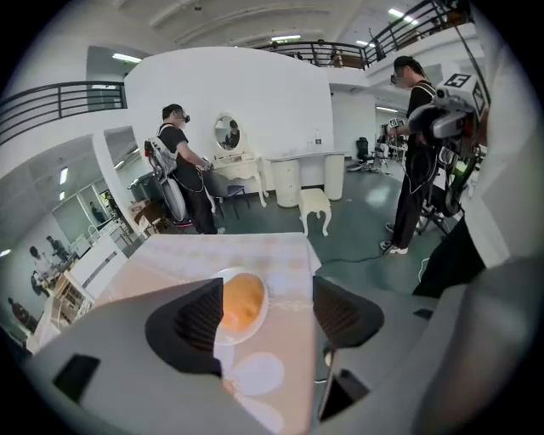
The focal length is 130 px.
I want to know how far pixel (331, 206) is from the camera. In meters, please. 1.79
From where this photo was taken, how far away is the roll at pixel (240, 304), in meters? 0.16
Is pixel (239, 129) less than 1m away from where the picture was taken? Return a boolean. false
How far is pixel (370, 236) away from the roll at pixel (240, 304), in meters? 1.53
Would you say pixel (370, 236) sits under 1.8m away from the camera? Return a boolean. true
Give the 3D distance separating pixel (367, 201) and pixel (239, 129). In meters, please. 2.36
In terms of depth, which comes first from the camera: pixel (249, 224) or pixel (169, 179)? pixel (169, 179)
